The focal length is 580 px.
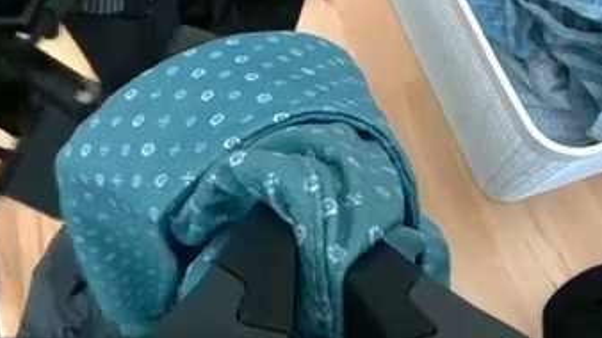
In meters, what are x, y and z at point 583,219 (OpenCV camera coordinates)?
(0.228, 0.040, 0.495)

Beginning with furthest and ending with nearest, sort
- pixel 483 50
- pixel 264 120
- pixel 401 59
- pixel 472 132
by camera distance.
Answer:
pixel 401 59 > pixel 472 132 > pixel 483 50 > pixel 264 120

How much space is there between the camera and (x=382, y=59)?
0.554 m

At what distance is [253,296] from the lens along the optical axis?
0.223 ft

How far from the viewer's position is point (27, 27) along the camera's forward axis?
318 mm

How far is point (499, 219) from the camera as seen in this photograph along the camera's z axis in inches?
19.81

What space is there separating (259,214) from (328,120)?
23 millimetres

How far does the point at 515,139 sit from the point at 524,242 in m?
0.186

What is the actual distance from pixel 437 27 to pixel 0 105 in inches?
11.44

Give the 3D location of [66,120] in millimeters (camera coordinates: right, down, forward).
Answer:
(-123, -26, 292)

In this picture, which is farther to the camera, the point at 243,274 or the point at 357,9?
the point at 357,9

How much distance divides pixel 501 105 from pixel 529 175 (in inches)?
2.51

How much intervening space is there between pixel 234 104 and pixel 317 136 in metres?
0.020

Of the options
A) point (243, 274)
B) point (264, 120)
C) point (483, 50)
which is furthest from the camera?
point (483, 50)

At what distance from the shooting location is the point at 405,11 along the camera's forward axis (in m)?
0.512

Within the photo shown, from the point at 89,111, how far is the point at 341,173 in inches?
9.13

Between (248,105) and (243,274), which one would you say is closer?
(243,274)

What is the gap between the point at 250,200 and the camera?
0.321 feet

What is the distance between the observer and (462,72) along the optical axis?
0.394 metres

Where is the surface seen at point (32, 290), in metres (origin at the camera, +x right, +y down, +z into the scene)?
(-0.234, 0.106, 0.491)

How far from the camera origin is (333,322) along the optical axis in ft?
0.268

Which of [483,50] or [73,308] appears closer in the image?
[483,50]

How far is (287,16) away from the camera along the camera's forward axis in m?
0.572
